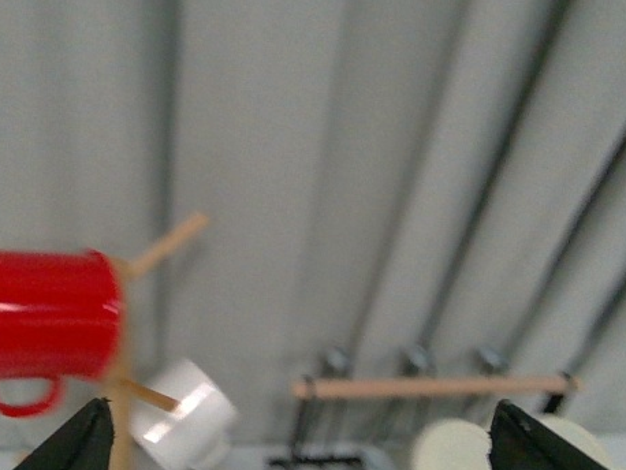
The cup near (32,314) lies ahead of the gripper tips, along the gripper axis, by 0.14 metres.
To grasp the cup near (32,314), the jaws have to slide left.
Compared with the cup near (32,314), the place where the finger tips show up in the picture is lower.
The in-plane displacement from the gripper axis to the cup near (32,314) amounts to 0.11 metres left and 0.07 metres down.
